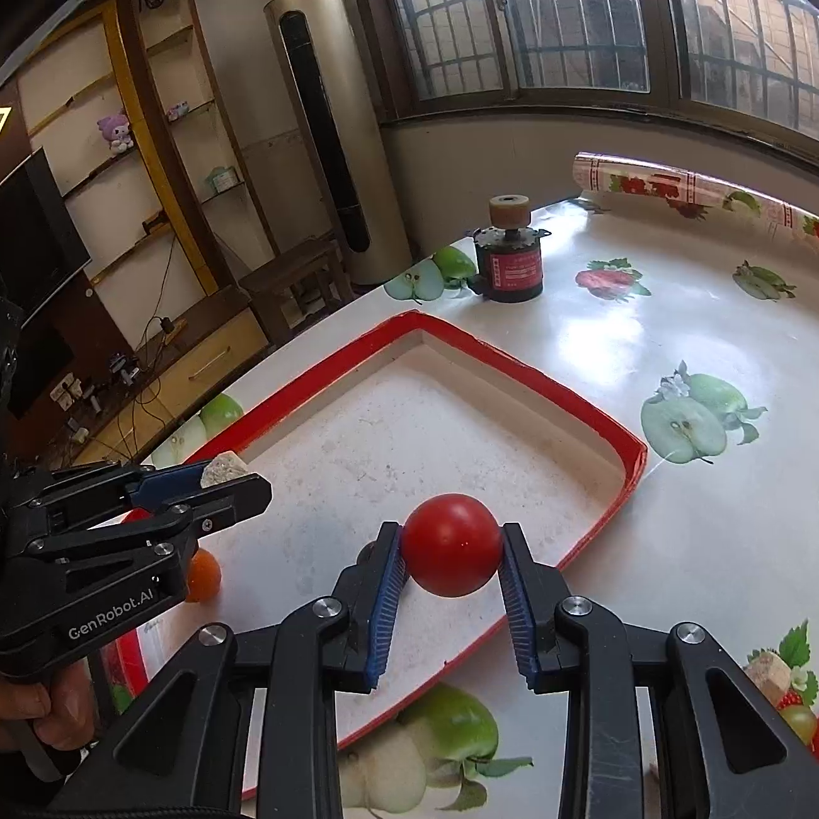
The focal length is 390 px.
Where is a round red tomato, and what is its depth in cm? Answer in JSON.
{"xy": [450, 544], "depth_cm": 10.3}
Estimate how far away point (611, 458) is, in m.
0.199
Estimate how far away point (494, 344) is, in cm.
29.2
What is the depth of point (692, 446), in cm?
20.0
